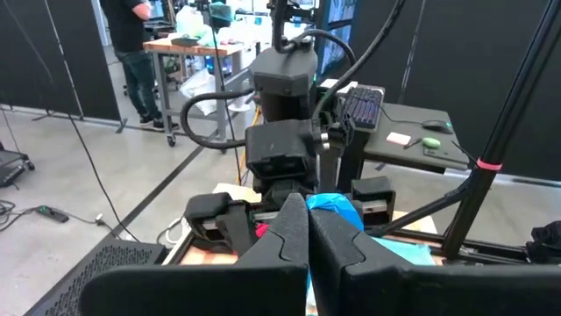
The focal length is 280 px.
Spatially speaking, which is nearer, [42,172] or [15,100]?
[42,172]

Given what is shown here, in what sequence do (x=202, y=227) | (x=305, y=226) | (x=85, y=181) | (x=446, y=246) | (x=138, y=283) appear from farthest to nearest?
1. (x=85, y=181)
2. (x=446, y=246)
3. (x=202, y=227)
4. (x=305, y=226)
5. (x=138, y=283)

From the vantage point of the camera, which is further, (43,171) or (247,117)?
(247,117)

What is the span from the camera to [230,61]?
9.257ft

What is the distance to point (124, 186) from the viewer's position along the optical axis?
237.1 centimetres

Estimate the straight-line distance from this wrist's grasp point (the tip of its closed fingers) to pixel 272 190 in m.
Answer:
0.151

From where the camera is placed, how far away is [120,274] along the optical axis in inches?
1.35

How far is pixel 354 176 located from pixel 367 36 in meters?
1.591

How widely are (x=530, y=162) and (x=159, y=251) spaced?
9.648 ft

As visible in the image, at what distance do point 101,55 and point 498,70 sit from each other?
12.195 ft

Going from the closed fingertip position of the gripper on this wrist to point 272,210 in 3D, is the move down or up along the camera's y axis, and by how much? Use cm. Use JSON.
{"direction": "down", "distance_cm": 2.7}

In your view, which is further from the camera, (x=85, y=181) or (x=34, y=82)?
(x=34, y=82)

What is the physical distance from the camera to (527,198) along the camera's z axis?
234.0 cm

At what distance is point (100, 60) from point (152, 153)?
47.35 inches

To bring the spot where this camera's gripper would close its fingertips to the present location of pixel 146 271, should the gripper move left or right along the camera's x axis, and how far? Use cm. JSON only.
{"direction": "left", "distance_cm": 2.7}

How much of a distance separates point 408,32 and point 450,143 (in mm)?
1454

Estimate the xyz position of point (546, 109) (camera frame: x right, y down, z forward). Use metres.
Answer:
(2.061, -0.401, 2.198)

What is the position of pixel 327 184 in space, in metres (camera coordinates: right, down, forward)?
(0.111, 0.060, 0.707)

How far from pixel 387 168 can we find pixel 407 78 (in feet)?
2.732

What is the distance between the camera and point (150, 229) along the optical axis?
1.951m

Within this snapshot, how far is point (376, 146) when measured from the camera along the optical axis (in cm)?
106.5

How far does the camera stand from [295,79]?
0.820ft

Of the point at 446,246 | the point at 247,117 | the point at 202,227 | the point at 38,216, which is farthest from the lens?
the point at 247,117

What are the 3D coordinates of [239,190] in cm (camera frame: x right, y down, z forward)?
(-15.7, 11.0, 103.8)

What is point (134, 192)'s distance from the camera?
7.560ft

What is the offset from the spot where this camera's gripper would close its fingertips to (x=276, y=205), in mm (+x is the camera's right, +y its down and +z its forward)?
(-16, 22, 149)

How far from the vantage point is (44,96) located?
332.8 centimetres
